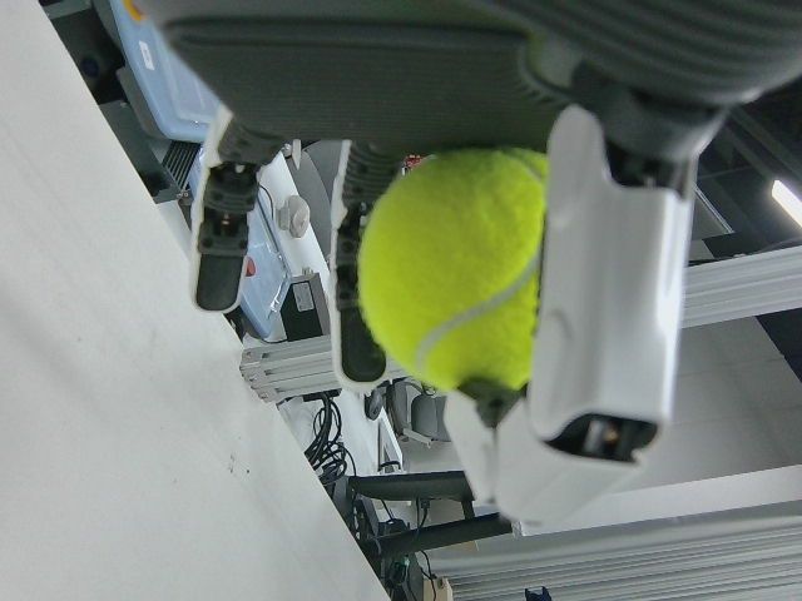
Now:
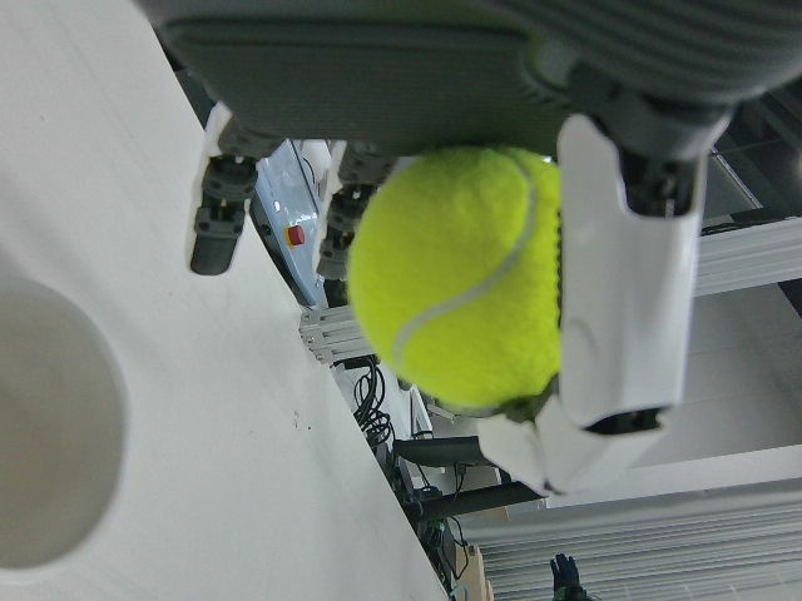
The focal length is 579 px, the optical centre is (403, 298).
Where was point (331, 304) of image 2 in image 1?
[288, 336]
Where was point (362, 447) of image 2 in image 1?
[313, 486]
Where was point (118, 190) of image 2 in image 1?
[19, 232]
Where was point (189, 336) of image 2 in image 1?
[101, 383]
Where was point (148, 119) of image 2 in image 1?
[63, 155]
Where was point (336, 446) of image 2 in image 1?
[280, 487]
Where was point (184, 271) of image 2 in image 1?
[99, 313]
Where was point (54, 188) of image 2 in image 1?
out of view
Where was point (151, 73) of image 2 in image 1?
[69, 106]
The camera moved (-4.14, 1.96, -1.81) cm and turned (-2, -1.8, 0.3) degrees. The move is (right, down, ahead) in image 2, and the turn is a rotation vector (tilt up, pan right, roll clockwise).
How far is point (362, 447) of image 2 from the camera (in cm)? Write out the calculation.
In image 1: (313, 486)
Lens distortion: small
Without the rotation = (313, 486) rotated by (2, 1.8, -0.3) degrees = (333, 464)
Disparity in x = 333 - 362 = -29 px
Pixels from centre = 333 - 403 = -70 px
Depth = (focal length · move right - pixels from centre · move ahead) / disparity = (579 · (-4.14) - (-70) · (-1.81)) / (-29) = (-2397.06 - 126.7) / (-29) = -2523.76 / (-29) = 87.0 cm
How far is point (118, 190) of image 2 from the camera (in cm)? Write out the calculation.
In image 1: (19, 232)
Lens distortion: small
Without the rotation = (19, 232) rotated by (2, 1.8, -0.3) degrees = (43, 215)
Disparity in x = 43 - 118 = -75 px
Pixels from centre = 43 - 403 = -360 px
Depth = (focal length · move right - pixels from centre · move ahead) / disparity = (579 · (-4.14) - (-360) · (-1.81)) / (-75) = (-2397.06 - 651.6) / (-75) = -3048.66 / (-75) = 40.6 cm
